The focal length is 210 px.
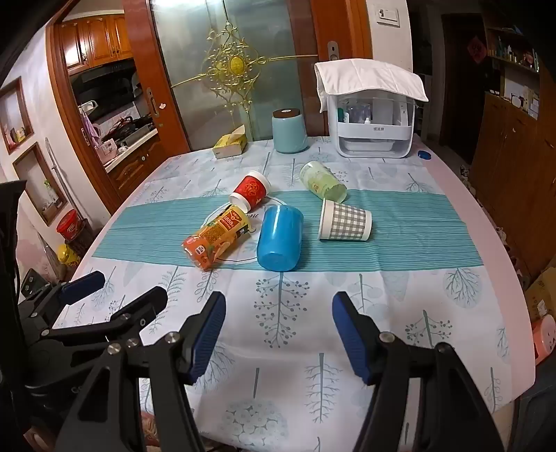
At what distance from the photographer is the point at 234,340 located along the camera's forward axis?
27.2 centimetres

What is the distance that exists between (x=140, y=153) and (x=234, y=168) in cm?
138.9

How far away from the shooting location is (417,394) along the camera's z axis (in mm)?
173

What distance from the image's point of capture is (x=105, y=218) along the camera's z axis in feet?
3.99

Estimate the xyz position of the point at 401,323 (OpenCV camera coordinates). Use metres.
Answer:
(0.174, 0.118, 0.248)

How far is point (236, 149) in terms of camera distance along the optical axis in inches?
26.87

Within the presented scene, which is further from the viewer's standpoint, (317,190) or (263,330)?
(317,190)

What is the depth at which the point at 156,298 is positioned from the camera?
130mm

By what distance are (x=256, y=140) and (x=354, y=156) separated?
433mm

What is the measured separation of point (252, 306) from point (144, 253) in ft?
0.99

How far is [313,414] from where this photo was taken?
18.9 centimetres

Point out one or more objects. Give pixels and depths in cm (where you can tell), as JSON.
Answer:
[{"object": "table", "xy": [500, 250]}, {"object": "red paper cup", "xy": [251, 190], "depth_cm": 43.4}, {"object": "orange bottle-like cup", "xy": [217, 236], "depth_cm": 35.1}, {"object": "pale green cup", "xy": [323, 181], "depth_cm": 41.4}, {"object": "grey-checked paper cup", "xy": [345, 221], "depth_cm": 32.8}, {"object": "blue plastic cup", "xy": [280, 237], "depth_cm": 32.1}]

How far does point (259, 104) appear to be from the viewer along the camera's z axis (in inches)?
27.77

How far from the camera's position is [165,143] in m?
0.83

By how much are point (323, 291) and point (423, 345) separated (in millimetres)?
176

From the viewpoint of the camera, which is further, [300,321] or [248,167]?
[248,167]

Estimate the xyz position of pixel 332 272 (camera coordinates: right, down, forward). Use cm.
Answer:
(8.6, 5.2, 32.9)

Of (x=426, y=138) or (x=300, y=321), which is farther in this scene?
(x=426, y=138)
